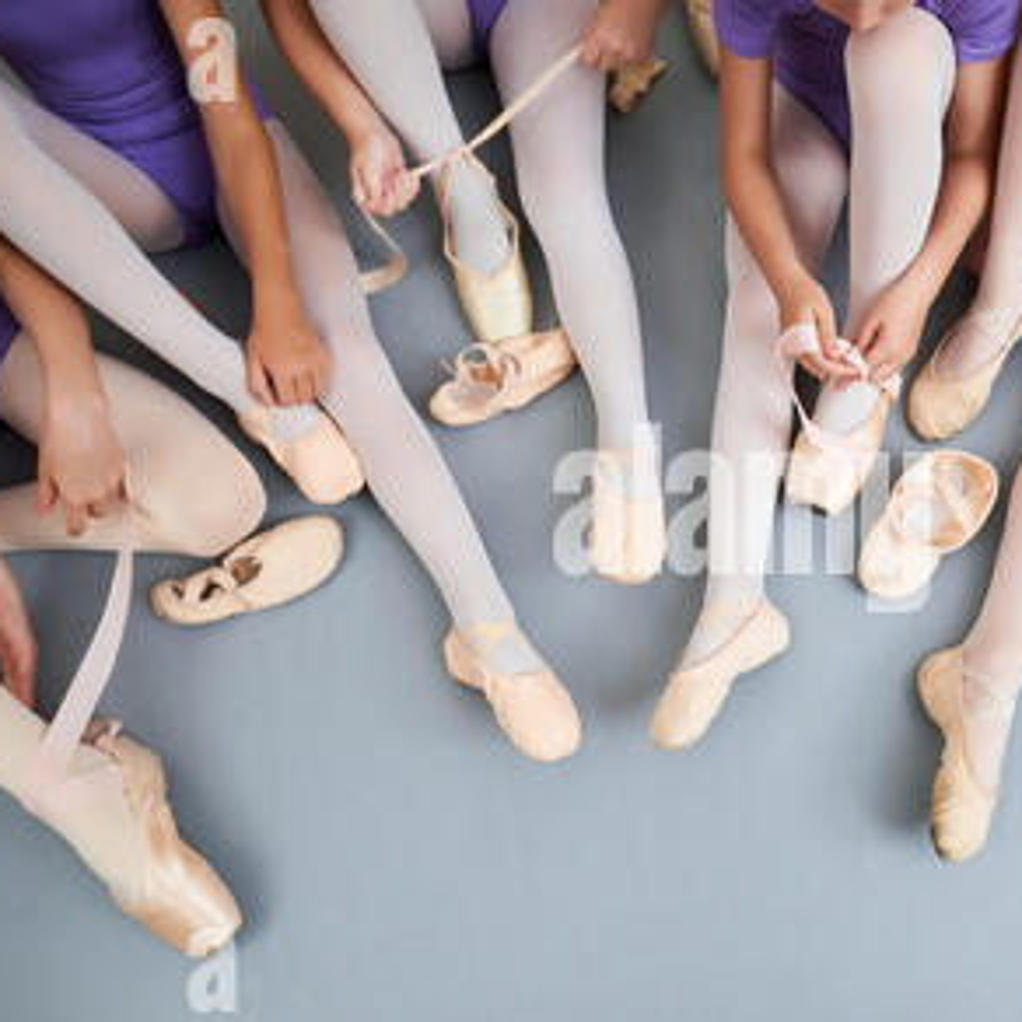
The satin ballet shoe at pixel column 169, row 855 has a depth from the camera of 4 ft.
